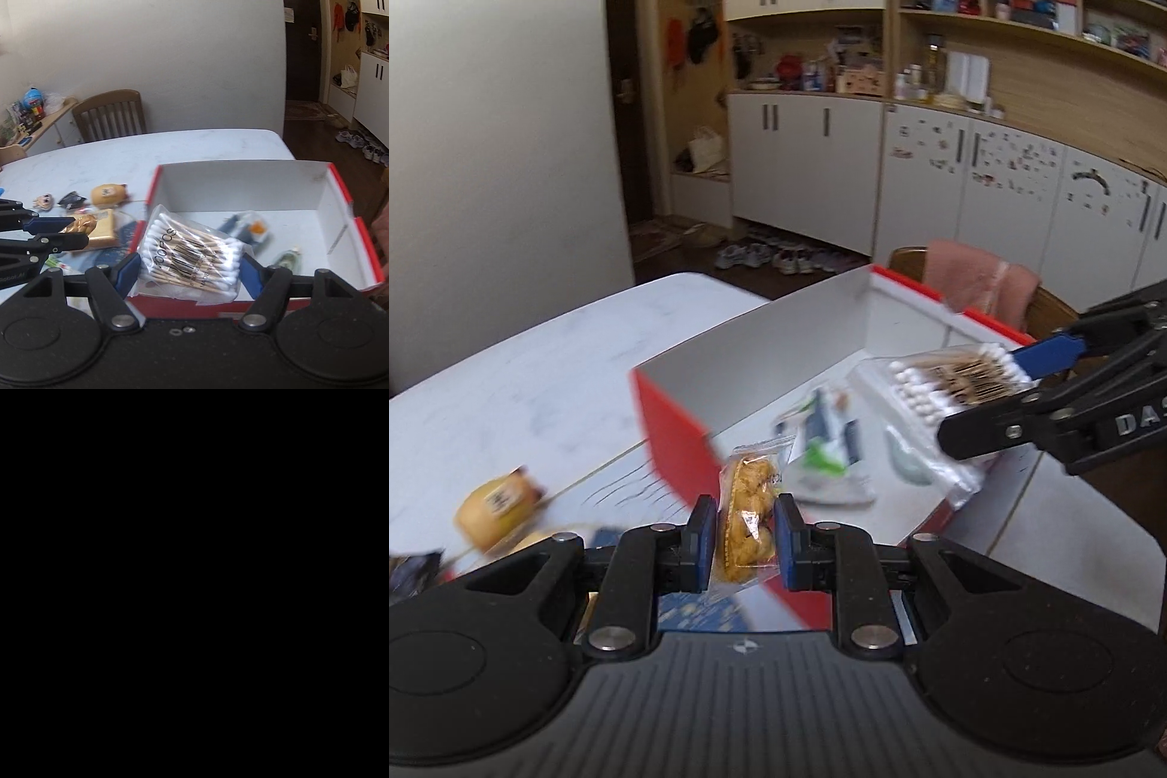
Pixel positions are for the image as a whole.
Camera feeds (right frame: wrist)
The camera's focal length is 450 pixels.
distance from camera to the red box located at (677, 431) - 27.8 centimeters
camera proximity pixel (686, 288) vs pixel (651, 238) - Pixel (686, 288)
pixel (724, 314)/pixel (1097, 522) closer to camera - Pixel (1097, 522)
